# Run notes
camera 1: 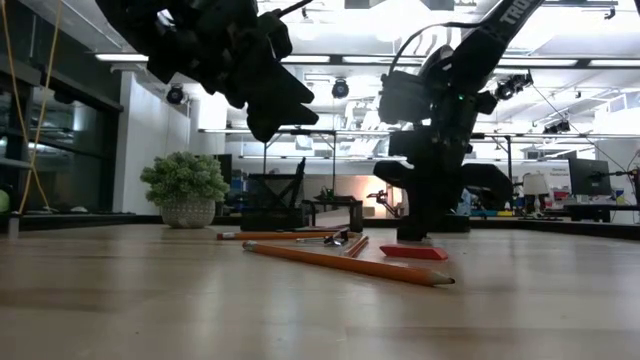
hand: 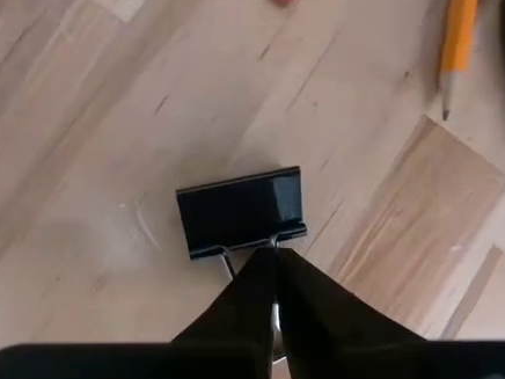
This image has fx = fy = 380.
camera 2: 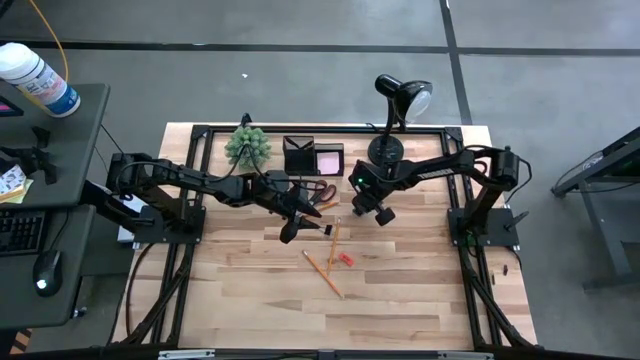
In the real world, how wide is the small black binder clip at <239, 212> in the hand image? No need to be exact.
0.02 m.
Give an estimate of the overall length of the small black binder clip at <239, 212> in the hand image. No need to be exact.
0.03 m.
